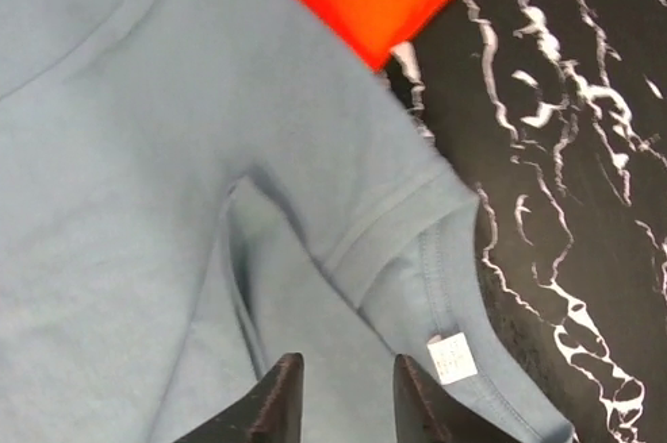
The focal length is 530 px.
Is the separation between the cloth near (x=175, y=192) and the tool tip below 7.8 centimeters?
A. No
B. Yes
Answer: A
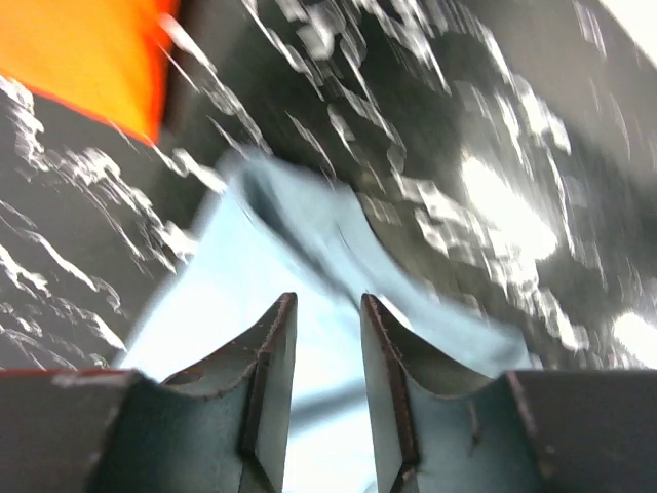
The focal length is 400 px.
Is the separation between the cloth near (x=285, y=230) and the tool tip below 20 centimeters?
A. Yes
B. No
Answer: A
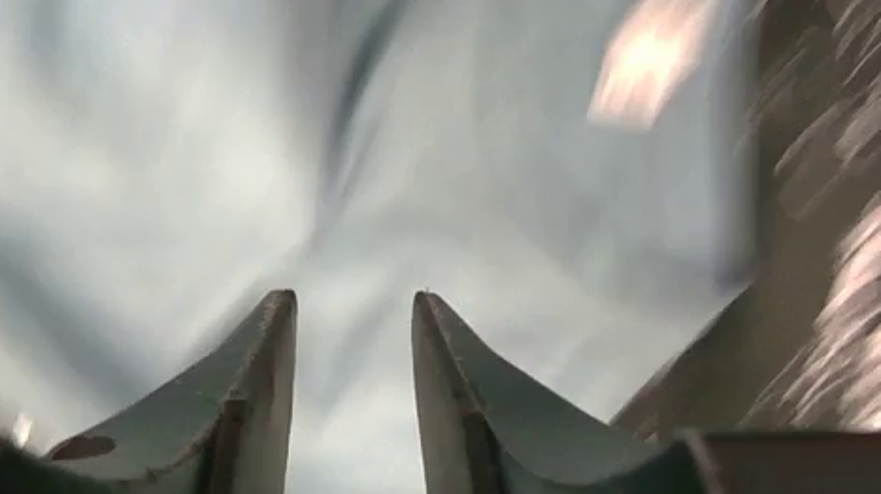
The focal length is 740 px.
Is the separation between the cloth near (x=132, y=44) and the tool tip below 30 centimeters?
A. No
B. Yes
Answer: B
